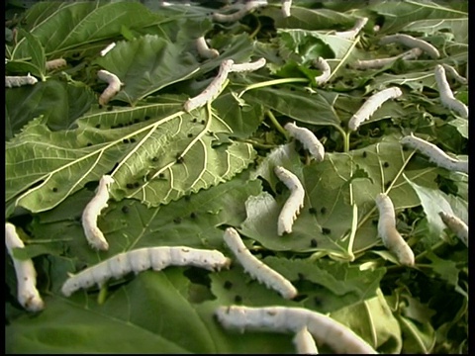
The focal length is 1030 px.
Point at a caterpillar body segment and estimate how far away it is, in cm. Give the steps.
Location: (142, 264)
Edge pixels: (63, 284), (220, 252)
Apparent span = sqrt((220 - 63)^2 + (284 - 252)^2) = 160 px
Physical span: about 6.4 cm
Depth = focal length * physical span / apparent span = 1030 * 6.4 / 160 = 41.2 cm
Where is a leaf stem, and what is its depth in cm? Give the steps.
Location: (272, 83)
Edge pixels: (237, 95), (308, 79)
Apparent span = sqrt((308 - 237)^2 + (95 - 79)^2) = 73 px
Physical span: about 3.9 cm
Depth = focal length * physical span / apparent span = 1030 * 3.9 / 73 = 55.0 cm
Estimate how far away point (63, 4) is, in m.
0.651
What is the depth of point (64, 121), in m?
0.526
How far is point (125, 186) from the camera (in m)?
0.469
